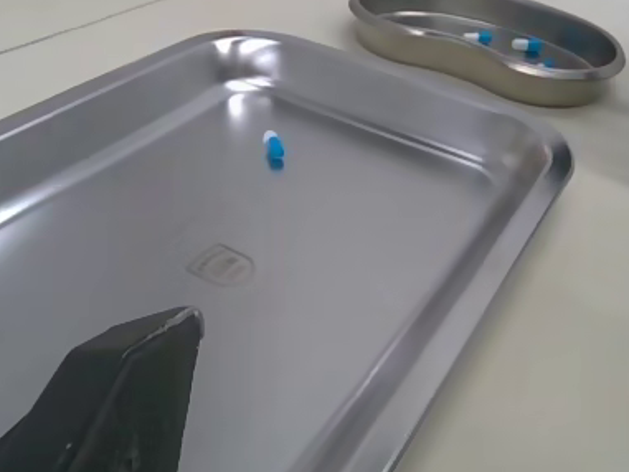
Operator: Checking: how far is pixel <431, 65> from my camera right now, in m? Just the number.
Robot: 0.398
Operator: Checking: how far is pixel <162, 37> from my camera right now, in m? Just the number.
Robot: 0.428
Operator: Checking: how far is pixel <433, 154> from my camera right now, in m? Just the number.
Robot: 0.320
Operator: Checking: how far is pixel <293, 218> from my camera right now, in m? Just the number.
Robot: 0.274
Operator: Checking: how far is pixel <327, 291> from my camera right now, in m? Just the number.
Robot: 0.239
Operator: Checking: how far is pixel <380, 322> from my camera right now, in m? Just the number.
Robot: 0.226
